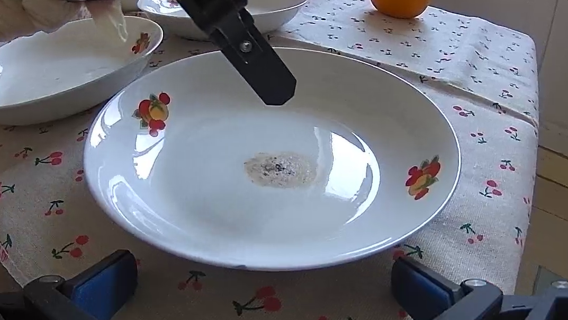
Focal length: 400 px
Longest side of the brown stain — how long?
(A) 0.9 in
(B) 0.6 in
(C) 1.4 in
C
